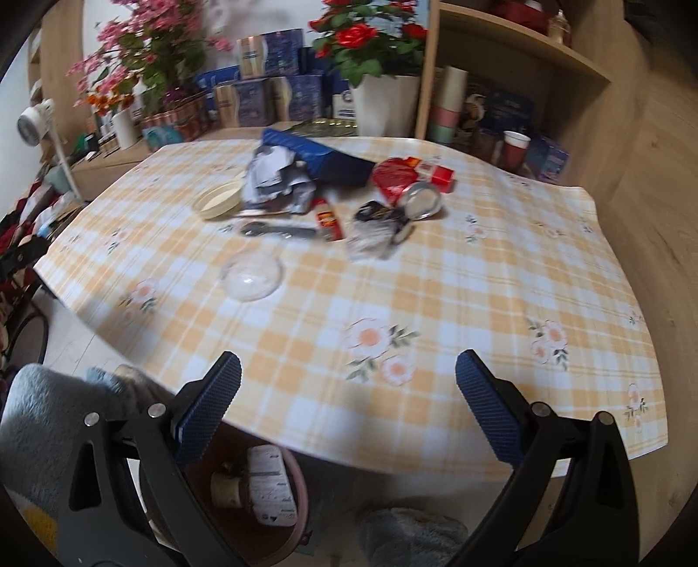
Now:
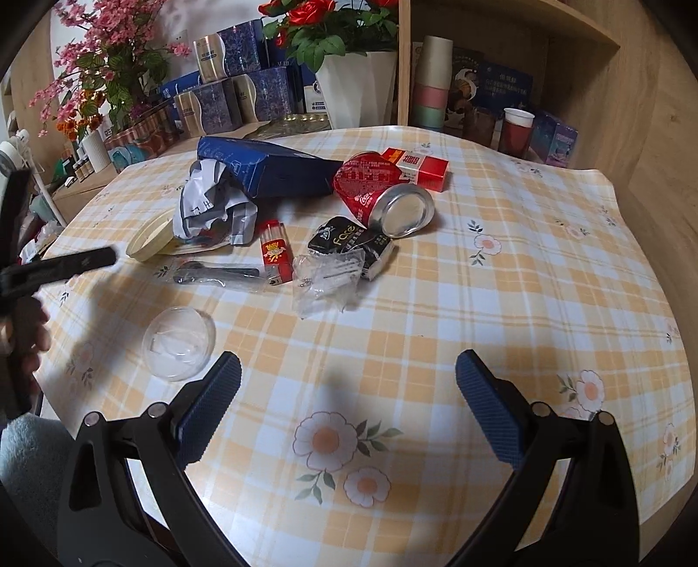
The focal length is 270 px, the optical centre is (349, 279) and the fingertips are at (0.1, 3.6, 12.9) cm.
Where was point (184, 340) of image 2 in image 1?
[256, 273]
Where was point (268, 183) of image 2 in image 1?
[326, 170]
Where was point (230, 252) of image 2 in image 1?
[289, 218]
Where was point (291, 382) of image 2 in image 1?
[344, 300]
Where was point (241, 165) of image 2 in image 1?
[310, 154]
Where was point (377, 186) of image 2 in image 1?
[402, 183]
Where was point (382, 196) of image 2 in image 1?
[407, 189]
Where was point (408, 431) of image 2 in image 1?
[425, 333]
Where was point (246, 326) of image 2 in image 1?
[309, 265]
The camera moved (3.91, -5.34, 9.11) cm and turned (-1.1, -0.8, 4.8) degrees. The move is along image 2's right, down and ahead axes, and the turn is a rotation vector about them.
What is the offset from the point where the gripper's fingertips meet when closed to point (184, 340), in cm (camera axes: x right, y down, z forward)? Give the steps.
Match in image 1: (256, 273)
Lens distortion: too large to triangulate
Depth by eye: about 18.8 cm
Right of the camera: about -13.7 cm
Down from the camera: about 5.0 cm
From the fingertips = (right, down, depth) - fingertips = (-13.7, 5.0, 18.8) - (0.1, 3.6, 12.9) = (-13.8, 1.4, 5.9) cm
Would closing now pinch that exact spot? no
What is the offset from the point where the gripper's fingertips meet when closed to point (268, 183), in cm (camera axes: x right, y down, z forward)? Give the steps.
Match in image 1: (326, 170)
Lens distortion: too large to triangulate
Depth by eye: about 22.9 cm
Right of the camera: about -7.5 cm
Down from the camera: about -8.9 cm
From the fingertips = (right, down, depth) - fingertips = (-7.5, -8.9, 22.9) - (0.1, 3.6, 12.9) = (-7.6, -12.5, 10.0) cm
Would closing now pinch that exact spot? no
